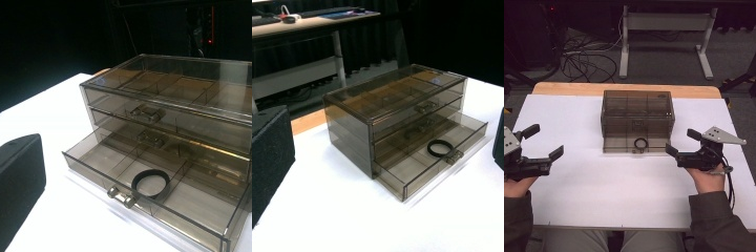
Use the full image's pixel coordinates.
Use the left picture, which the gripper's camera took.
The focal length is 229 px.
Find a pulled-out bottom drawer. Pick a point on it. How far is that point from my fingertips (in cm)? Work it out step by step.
Where the fingertips would meet: pixel (148, 139), depth ≈ 11.2 cm
Pulled-out bottom drawer: pixel (201, 207), depth ≈ 23.7 cm
Ahead = object depth − fingertip depth = 23.7 − 11.2 = 12.5 cm
Right of the fingertips ≈ 6.5 cm
Down from the fingertips ≈ 7.8 cm
Total distance = √(ahead² + right² + down²) = √(12.5² + 6.5² + 7.8²) = 16.1 cm
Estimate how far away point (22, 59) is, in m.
1.06
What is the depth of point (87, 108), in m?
0.33
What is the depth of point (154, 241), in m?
0.22
